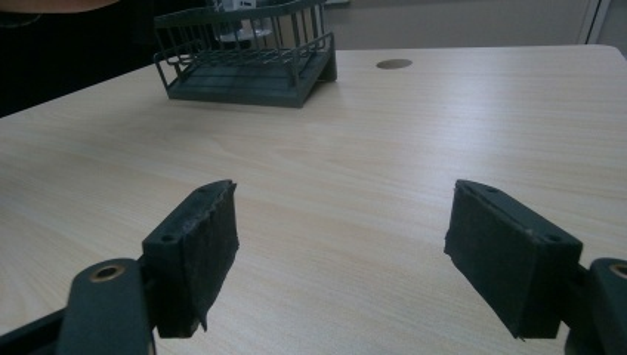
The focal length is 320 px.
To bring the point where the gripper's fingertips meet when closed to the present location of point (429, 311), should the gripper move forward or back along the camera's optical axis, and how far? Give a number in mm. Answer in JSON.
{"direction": "forward", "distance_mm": 35}

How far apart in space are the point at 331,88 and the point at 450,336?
0.330 meters

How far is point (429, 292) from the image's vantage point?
0.155 m

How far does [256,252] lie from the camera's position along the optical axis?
19.2 cm

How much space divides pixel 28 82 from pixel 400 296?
0.882 meters

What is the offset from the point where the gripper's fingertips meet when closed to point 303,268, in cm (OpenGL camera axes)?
(-1.4, -4.4, -6.5)

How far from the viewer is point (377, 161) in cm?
25.3

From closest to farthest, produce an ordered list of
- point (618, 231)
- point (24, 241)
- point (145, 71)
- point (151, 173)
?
point (618, 231) < point (24, 241) < point (151, 173) < point (145, 71)

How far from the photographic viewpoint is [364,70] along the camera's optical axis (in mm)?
452

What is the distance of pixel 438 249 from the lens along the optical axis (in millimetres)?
175

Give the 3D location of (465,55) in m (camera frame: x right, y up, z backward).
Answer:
(0.213, 0.171, -0.449)

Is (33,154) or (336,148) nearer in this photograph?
(336,148)

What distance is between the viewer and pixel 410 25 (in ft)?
5.114

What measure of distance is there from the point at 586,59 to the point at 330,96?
0.992ft

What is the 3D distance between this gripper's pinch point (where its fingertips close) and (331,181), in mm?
128

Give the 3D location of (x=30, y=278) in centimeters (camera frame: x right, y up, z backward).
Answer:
(-17.5, -6.3, -19.8)

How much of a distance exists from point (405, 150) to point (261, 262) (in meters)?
0.148

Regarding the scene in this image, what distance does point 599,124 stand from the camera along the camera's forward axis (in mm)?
251

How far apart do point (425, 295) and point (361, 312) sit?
0.032 m

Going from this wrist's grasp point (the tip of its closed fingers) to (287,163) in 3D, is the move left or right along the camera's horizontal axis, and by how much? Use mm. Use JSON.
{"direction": "left", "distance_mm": 30}

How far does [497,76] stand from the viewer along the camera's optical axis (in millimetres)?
370

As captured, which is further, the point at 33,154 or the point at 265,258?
the point at 33,154

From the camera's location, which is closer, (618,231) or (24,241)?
(618,231)

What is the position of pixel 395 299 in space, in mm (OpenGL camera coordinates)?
(40, -59, -154)

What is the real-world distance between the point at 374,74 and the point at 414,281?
331 millimetres

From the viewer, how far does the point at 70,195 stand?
0.900 feet

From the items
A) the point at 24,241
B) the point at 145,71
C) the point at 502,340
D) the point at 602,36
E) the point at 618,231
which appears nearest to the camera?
the point at 502,340
